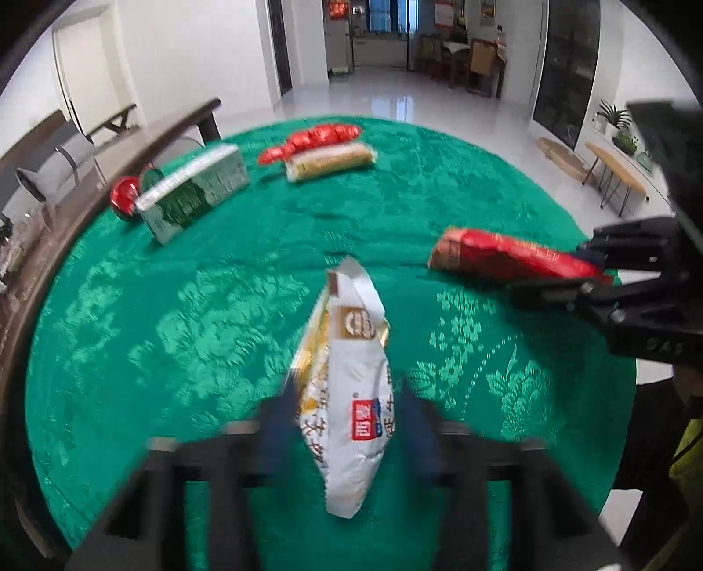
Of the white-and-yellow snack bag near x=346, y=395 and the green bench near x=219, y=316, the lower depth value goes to the white-and-yellow snack bag.
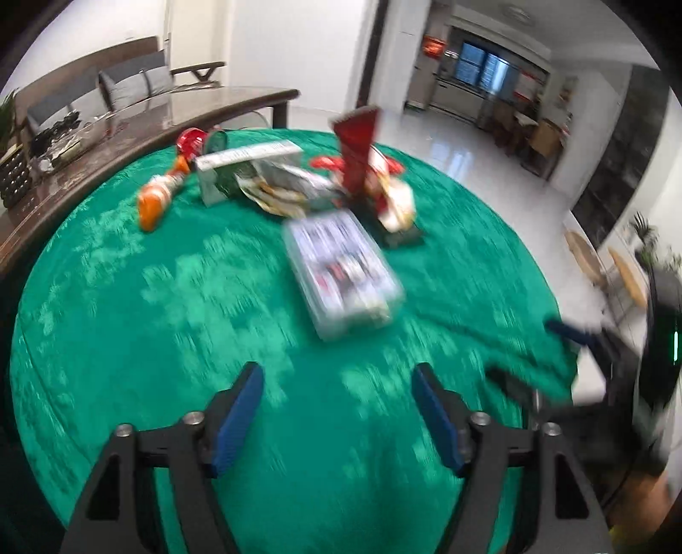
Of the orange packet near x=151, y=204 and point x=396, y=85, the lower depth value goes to the orange packet near x=151, y=204.
